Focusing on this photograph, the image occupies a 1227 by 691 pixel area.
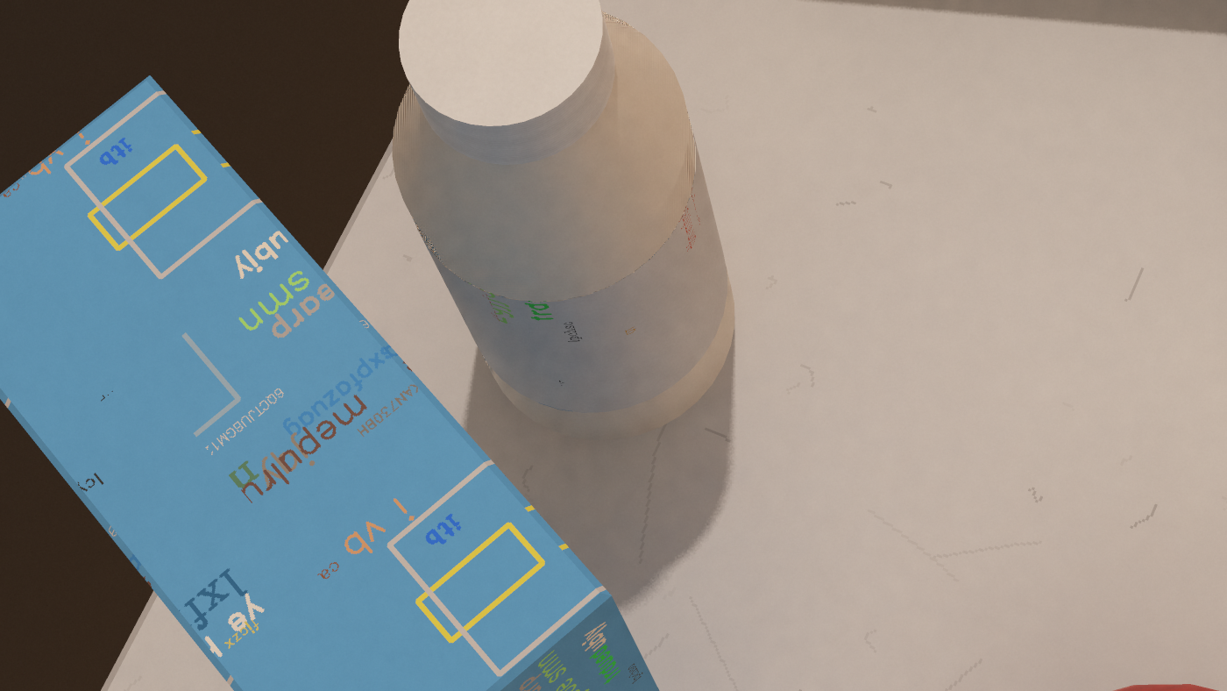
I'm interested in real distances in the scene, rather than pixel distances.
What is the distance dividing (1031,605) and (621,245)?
10.6 centimetres

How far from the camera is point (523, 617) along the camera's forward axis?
0.278 meters

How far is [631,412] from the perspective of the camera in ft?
1.525

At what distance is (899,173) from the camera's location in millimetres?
487

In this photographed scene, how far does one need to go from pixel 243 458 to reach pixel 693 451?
19.2 centimetres

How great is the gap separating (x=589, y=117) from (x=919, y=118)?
4.80 inches

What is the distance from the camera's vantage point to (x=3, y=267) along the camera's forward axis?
0.302 m

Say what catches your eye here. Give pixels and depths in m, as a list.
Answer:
- bottle [564,209]: 0.396 m

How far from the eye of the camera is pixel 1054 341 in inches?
18.56

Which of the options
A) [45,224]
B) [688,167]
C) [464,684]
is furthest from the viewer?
[688,167]

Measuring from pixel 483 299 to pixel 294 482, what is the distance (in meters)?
0.137

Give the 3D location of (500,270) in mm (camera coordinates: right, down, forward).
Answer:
(-17, -12, 405)

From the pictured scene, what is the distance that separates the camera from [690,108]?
19.61 inches

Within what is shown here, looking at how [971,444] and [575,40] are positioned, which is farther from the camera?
[971,444]

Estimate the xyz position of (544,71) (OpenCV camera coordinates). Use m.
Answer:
(-0.010, -0.039, 0.378)

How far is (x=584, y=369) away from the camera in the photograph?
17.42 inches

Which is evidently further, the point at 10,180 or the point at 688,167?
the point at 10,180

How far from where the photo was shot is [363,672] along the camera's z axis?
0.278 metres
